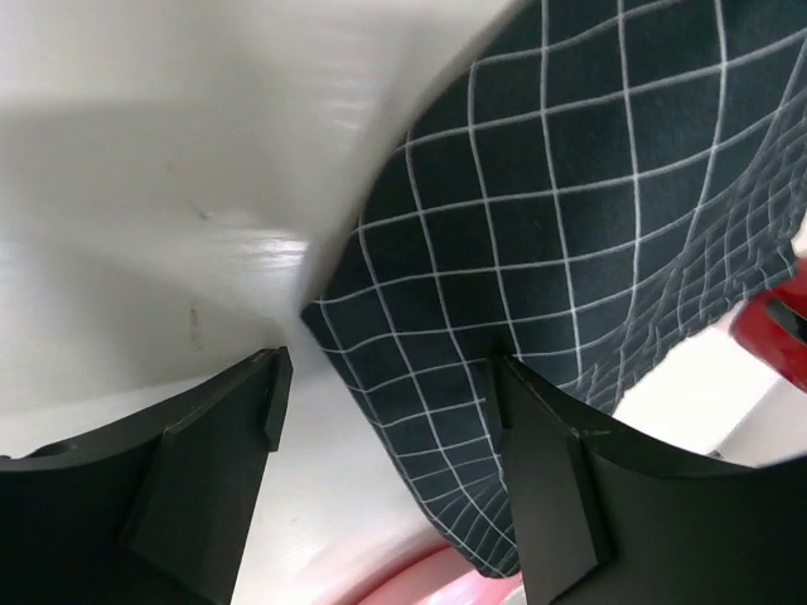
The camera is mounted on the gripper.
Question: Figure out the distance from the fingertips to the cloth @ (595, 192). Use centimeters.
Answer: It measures 7.5 cm.

